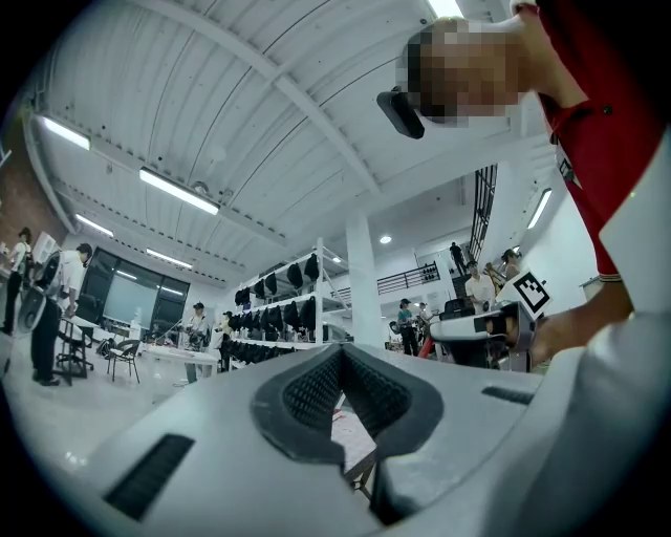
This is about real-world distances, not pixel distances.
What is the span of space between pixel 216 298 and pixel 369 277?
5336 mm

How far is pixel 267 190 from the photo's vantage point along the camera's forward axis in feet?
6.714

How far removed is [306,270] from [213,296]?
16.469 feet

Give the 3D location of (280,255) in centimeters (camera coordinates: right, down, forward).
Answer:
(-132.4, -28.5, 358.6)

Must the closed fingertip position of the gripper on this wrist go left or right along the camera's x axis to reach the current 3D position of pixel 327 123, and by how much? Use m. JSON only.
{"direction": "left", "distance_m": 0.094}

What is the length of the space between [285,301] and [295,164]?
5.400 ft

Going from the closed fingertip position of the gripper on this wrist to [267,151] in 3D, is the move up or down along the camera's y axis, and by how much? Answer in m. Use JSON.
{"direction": "up", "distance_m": 1.420}

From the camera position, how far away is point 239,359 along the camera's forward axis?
1703 millimetres

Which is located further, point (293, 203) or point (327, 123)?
point (293, 203)

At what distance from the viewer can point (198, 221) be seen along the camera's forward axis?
240.4 cm

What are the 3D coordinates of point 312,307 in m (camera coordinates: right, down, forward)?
(-0.200, 0.337, 1.290)

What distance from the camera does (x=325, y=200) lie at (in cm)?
230.8

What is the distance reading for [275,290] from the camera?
1795 millimetres

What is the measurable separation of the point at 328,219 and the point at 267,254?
6.311 ft

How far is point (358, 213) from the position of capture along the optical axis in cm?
216.9

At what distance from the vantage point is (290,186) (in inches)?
79.49

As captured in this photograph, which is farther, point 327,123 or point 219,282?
point 219,282

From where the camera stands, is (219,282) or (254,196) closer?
(254,196)

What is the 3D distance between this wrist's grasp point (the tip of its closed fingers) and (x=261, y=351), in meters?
1.796

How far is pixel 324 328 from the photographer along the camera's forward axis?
4.695 ft

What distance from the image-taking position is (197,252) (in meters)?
3.203

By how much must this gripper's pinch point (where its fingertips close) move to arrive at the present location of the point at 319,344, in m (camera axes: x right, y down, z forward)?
(-0.147, 0.554, 1.061)

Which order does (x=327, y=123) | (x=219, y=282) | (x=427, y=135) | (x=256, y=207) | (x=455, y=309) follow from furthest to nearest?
(x=219, y=282) → (x=256, y=207) → (x=455, y=309) → (x=427, y=135) → (x=327, y=123)

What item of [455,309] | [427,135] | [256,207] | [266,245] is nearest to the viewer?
[427,135]

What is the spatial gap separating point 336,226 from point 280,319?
166.5cm

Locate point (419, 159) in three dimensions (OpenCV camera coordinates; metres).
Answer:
(1.073, -1.396, 1.684)

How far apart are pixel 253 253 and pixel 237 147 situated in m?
2.545
